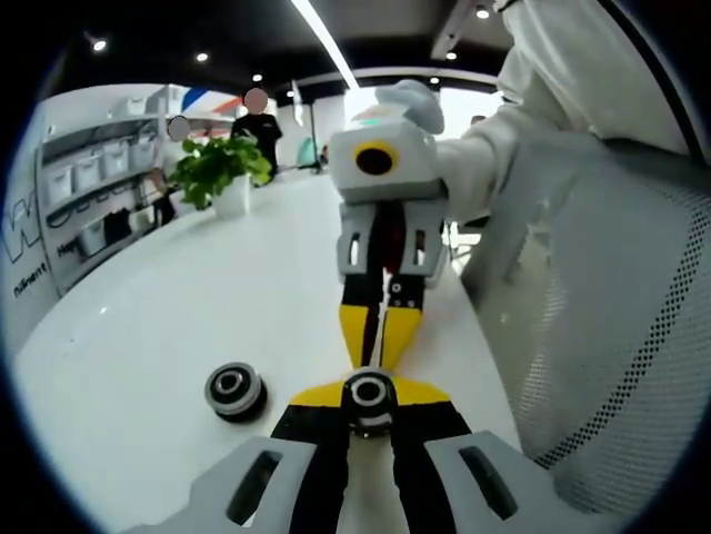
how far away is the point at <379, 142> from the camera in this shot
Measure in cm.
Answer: About 12.4 centimetres.
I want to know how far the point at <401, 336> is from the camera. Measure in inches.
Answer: The depth is 5.4 inches.
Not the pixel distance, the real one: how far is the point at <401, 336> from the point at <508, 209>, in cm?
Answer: Roughly 18.3 centimetres.
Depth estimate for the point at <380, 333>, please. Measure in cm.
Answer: Its depth is about 18.8 centimetres.
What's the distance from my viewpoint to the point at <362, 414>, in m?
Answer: Looks like 0.106 metres.
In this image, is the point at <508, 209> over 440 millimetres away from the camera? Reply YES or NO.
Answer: NO
